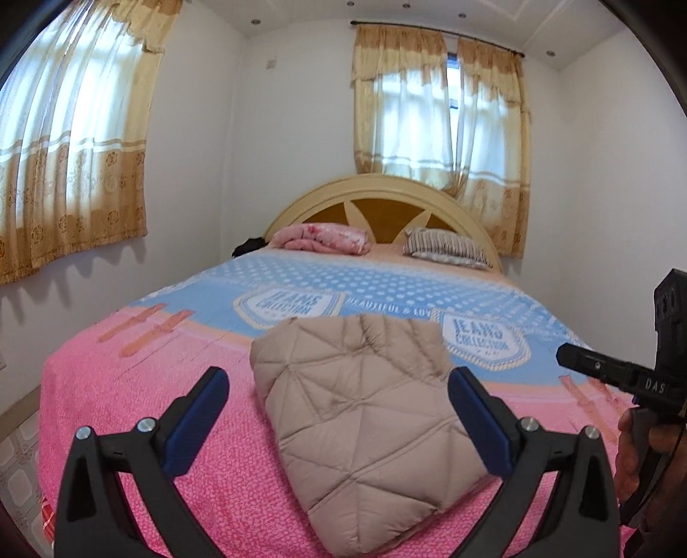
Q1. Along the viewing direction, how far away is the spot at pixel (505, 219)?
A) 1.6 ft B) 5.6 ft C) 2.9 ft
A1. B) 5.6 ft

Q2. please estimate depth for the spot at pixel (458, 242)
A) 7.8 ft B) 5.4 ft C) 3.7 ft
A2. B) 5.4 ft

Q3. So how far is the spot at pixel (458, 242) from the spot at pixel (188, 342)?
A) 5.5 ft B) 2.8 ft C) 1.4 ft
A3. A) 5.5 ft

Q4. Would you say the spot at pixel (361, 414) is behind the spot at pixel (188, 342), depth-wise, from the camera's view?
A) No B) Yes
A4. A) No

Q5. How far is the spot at pixel (383, 90) from where the picture was taken?
A) 2.5 ft B) 11.2 ft C) 23.5 ft D) 5.3 ft
A5. D) 5.3 ft

Q6. Need to know the nearer one: the spot at pixel (258, 95) or the spot at pixel (259, 310).
A) the spot at pixel (259, 310) B) the spot at pixel (258, 95)
A6. A) the spot at pixel (259, 310)

Q7. I'm wondering how far the spot at pixel (259, 310) is from the spot at pixel (258, 95).
A) 7.1 ft B) 4.6 ft C) 10.9 ft
A7. A) 7.1 ft

